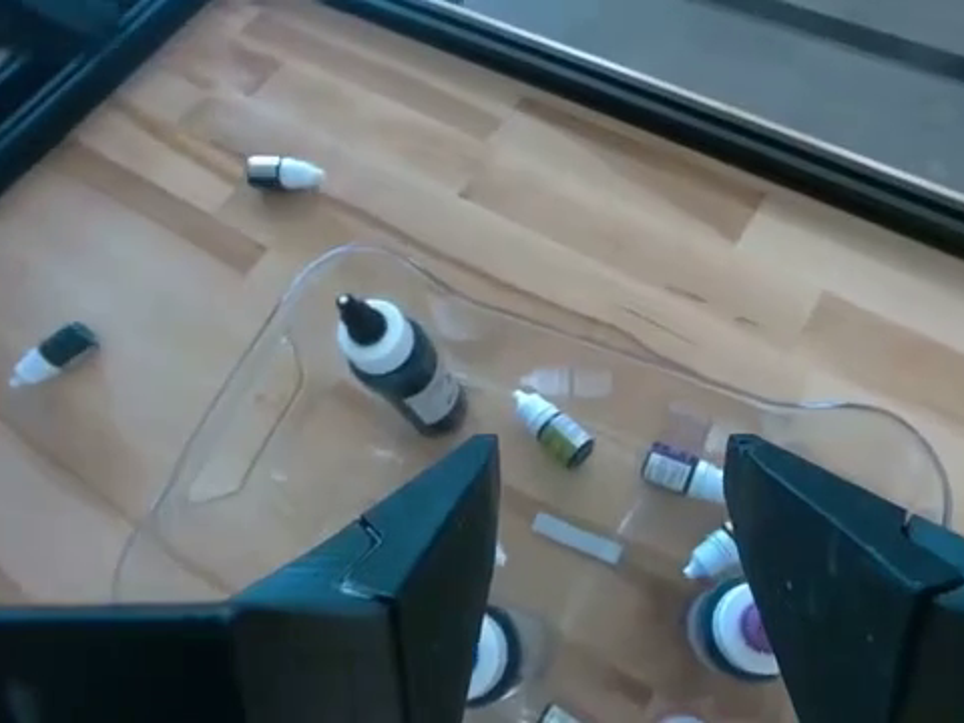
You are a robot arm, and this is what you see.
Q1. In the wrist-mounted camera's frame, is an up or a down shift needed to point at the white cap at <713, 559>?
A1. down

Q2. Compute the lateral displacement of the white cap at <713, 559> from the center of the fingertips. Answer in inches.
A2. 2.2 in to the right

Q3. Does the dark bottle at <392, 358> lie on the left-hand or right-hand side of the gripper?
A3. left

Q4. Ignoring left-right and up-down, how far ahead of the fingers along the gripper's pointing direction is the dark bottle at <392, 358>, in inches?
A4. 6.0 in

